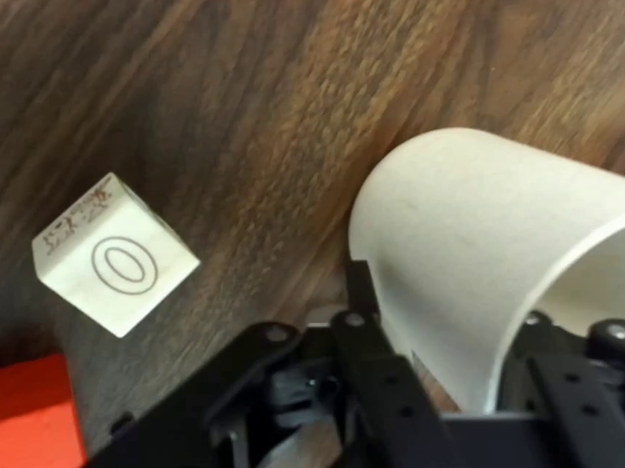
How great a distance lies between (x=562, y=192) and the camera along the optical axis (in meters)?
0.138

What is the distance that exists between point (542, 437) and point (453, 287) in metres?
0.060

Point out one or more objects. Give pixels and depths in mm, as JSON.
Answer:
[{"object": "red block", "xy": [17, 430], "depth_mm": 147}, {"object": "small wooden cube", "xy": [120, 258], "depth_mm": 147}, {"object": "cup", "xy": [476, 211], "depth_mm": 152}]

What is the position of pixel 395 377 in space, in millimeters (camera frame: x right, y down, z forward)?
(15, 27, 99)

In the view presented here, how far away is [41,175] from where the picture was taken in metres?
0.158

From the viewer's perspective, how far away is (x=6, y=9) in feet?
0.466

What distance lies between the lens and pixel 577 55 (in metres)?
0.250

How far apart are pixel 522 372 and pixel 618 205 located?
0.164 ft

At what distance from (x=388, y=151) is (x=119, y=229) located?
0.372ft

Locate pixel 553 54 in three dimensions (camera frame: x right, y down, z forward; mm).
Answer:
(110, -82, 243)

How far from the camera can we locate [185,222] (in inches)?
7.25

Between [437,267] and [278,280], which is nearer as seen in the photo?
[437,267]

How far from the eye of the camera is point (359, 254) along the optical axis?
20.5 centimetres

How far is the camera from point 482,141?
19.4 centimetres

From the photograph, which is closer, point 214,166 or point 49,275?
point 49,275

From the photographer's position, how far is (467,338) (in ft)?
0.465

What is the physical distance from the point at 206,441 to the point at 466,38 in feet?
0.618

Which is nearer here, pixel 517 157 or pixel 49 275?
pixel 49 275
